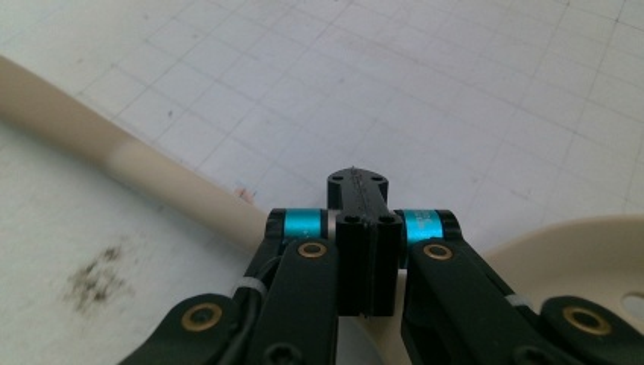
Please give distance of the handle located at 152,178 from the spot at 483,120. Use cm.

About 13.5 cm

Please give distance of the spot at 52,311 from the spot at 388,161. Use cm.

About 12.7 cm

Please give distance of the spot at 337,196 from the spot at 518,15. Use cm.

About 14.9 cm

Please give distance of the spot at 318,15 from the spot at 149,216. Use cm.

About 12.4 cm

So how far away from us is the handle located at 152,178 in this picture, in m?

About 0.123 m

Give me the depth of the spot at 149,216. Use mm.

About 121 mm

